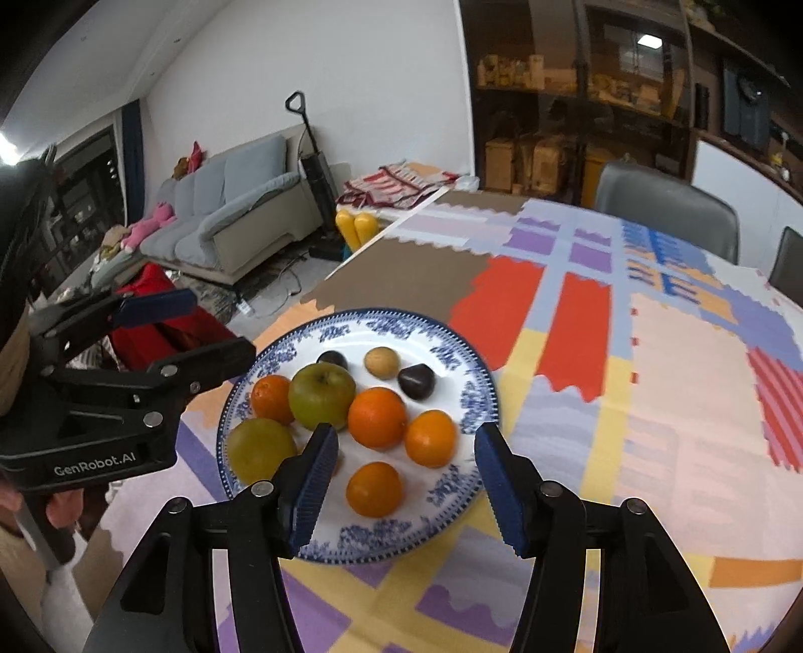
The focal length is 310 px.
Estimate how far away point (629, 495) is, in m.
0.153
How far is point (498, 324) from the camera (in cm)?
28.4
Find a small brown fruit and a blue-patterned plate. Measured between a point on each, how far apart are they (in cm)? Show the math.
Small brown fruit: at (383, 363), depth ≈ 24.2 cm
Blue-patterned plate: at (472, 397), depth ≈ 21.8 cm
Difference across the image ≈ 7.0 cm
Depth difference = 24.2 − 21.8 = 2.4 cm
Straight-line distance = √(difference across the image² + depth difference²) = √(7.0² + 2.4²) = 7.4 cm
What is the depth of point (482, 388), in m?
0.219
